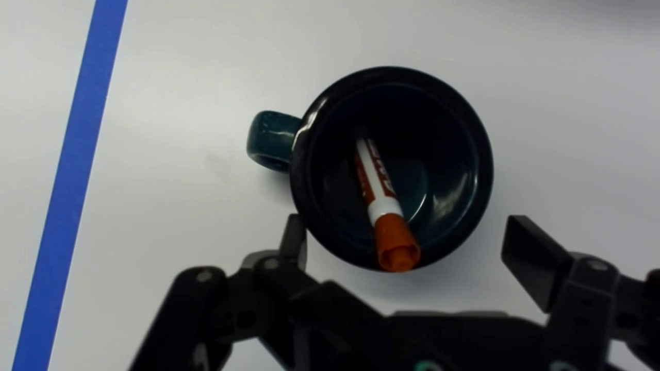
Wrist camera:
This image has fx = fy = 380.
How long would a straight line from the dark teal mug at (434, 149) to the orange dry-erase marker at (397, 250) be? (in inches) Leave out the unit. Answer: 3.6
